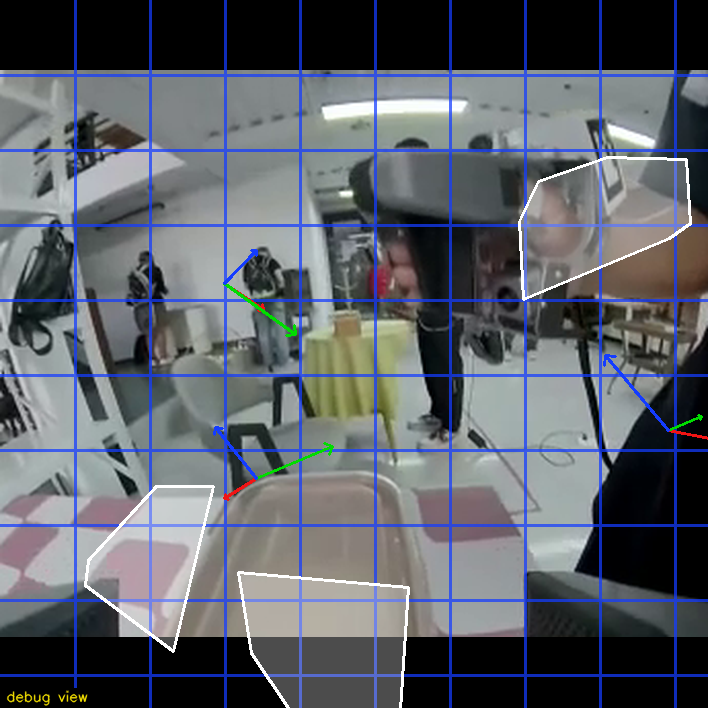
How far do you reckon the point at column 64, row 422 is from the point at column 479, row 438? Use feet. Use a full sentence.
The actual distance between the point at column 64, row 422 and the point at column 479, row 438 is close to 8 ft.

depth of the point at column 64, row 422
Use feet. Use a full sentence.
The point at column 64, row 422 sits 4 ft from the camera.

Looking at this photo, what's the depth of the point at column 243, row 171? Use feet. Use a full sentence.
Judging by eye, the point at column 243, row 171 is 14 ft from the camera.

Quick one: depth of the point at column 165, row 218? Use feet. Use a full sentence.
Seen from the camera, the point at column 165, row 218 lies at a depth of 15 ft.

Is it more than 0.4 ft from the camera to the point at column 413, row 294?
yep

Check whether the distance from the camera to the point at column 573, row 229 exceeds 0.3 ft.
yep

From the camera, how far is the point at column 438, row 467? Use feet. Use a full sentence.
Looking through the camera, the point at column 438, row 467 is about 5 ft away.

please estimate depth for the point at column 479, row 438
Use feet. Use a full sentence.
The z-distance from the camera to the point at column 479, row 438 is 6 ft.

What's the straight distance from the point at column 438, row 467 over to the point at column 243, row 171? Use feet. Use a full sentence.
The estimated distance from the point at column 243, row 171 to the point at column 438, row 467 is 16 ft.

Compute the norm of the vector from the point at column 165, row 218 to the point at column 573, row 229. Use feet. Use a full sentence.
Measured in 3D, the distance from the point at column 165, row 218 to the point at column 573, row 229 is 19 ft.

